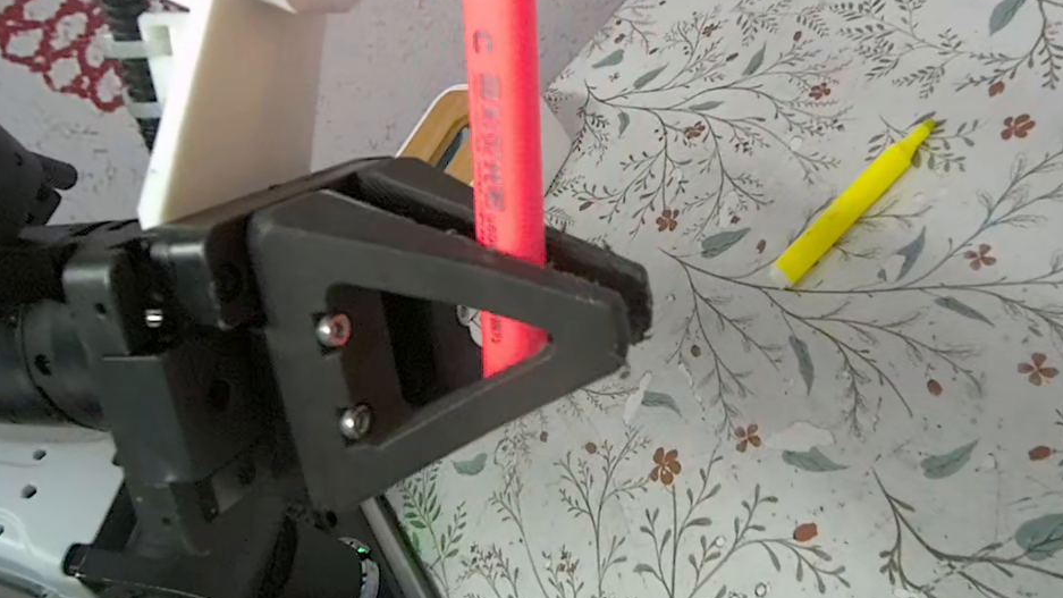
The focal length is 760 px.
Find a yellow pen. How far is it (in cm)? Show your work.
Position in the image: (888, 167)
Endpoints: (782, 276), (932, 121)
Size in pixels = √((932 - 782)² + (276 - 121)²) = 216 px
Actual size ≈ 11.8 cm
Distance = focal length · actual size / size in pixels = 760 · 11.8 / 216 = 41.5 cm
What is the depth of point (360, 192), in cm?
19.3
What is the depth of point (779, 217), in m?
0.454
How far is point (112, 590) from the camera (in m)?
0.318
